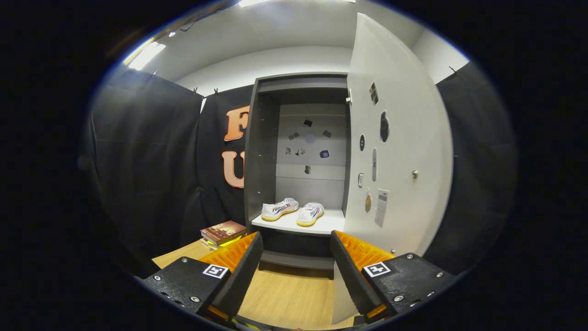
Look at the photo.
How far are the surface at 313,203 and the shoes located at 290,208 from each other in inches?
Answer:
about 4.9 inches
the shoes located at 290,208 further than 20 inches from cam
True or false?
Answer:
true
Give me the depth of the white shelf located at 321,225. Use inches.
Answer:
about 19.3 inches
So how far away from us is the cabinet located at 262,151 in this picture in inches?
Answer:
about 23.0 inches
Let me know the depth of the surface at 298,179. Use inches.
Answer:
about 29.6 inches
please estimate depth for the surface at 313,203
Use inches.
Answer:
about 26.8 inches
